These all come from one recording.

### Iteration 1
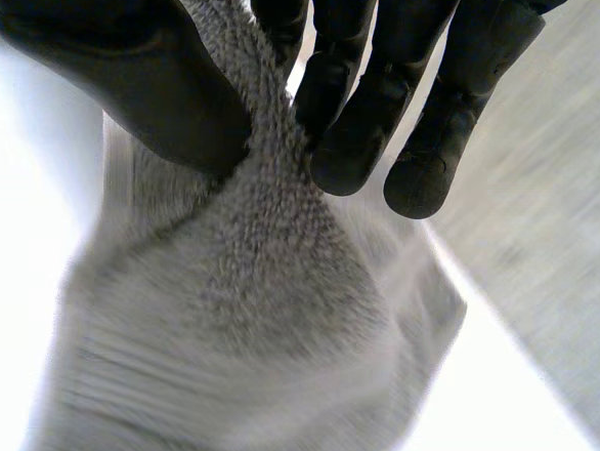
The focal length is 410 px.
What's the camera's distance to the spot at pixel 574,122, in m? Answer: around 0.498 metres
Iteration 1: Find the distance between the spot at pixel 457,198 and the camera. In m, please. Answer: around 0.596 metres
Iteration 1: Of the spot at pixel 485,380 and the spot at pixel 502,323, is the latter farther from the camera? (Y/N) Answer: Y

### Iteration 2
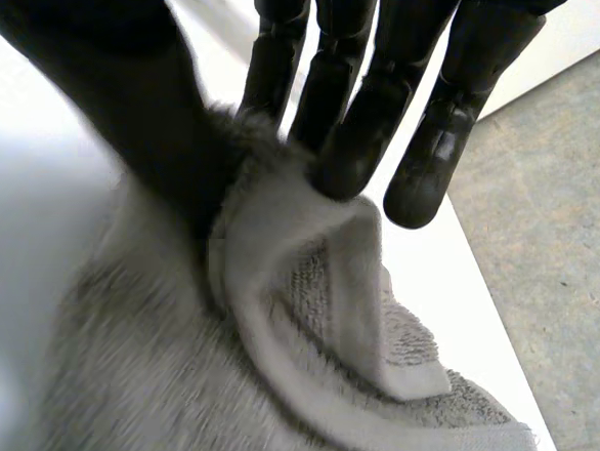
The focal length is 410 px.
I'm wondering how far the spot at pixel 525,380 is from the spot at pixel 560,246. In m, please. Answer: around 0.207 metres
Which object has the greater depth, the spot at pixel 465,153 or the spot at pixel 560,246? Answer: the spot at pixel 465,153
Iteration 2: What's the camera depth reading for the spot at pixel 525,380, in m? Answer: around 0.569 metres
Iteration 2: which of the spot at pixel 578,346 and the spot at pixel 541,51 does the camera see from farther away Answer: the spot at pixel 541,51
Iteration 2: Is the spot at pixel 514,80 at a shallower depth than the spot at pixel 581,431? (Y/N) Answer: N
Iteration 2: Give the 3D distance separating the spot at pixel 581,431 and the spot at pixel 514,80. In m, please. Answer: around 0.563 metres
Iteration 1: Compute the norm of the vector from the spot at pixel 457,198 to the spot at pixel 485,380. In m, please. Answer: around 0.250 metres
